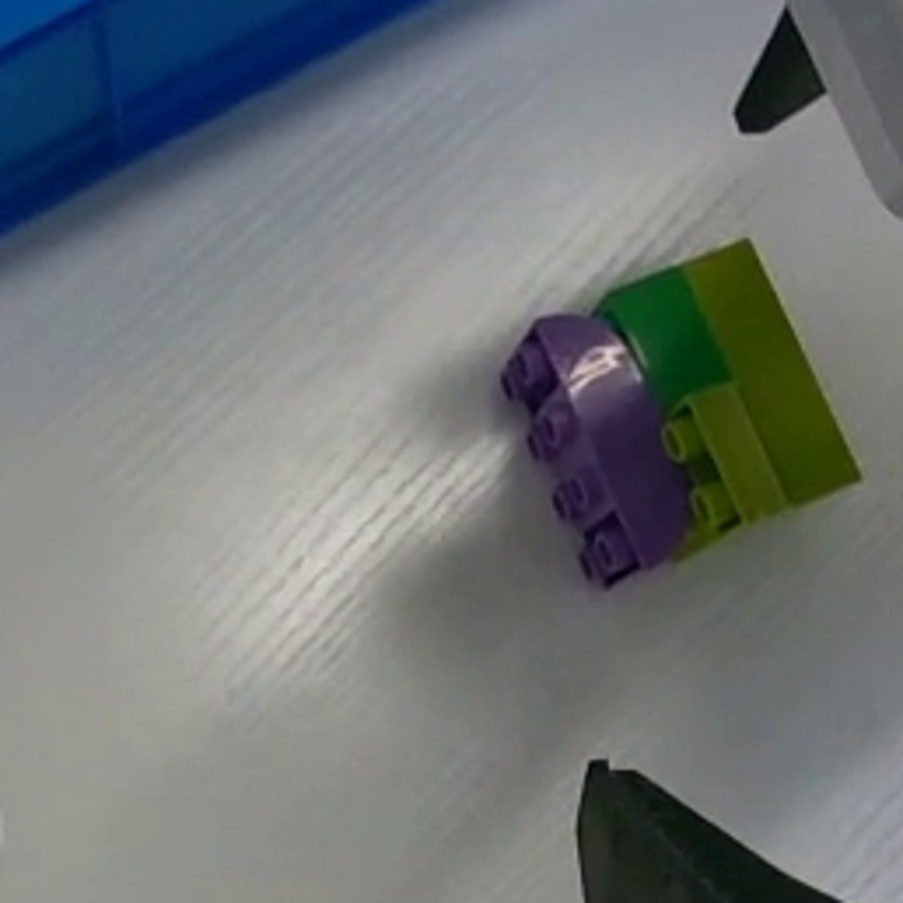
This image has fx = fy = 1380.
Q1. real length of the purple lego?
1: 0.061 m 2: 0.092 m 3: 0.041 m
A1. 1

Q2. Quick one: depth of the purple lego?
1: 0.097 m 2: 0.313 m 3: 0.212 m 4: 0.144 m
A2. 2

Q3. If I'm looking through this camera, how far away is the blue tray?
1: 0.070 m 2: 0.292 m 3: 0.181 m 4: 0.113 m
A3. 2

